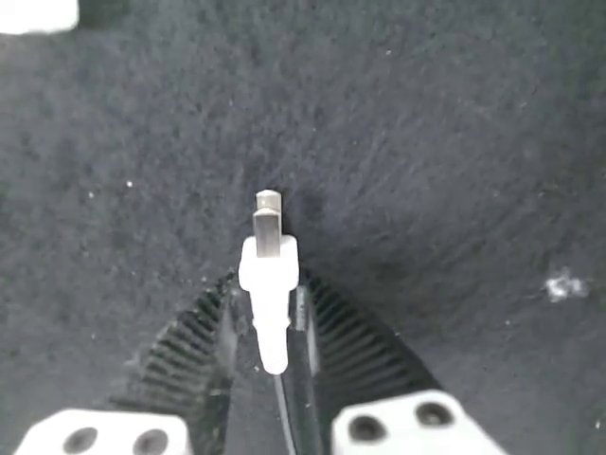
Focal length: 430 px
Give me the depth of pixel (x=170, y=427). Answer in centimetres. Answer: That's 7.4cm.
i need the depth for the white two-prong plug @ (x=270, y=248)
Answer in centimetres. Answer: Estimated at 11.2cm.
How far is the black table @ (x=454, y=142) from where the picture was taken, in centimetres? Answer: 10.7cm from the camera.
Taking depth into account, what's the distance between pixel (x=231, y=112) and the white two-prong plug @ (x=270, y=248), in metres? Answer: About 0.036m, straight-line.
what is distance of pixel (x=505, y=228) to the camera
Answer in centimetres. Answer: 11.7cm, roughly.
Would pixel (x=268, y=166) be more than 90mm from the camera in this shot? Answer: yes
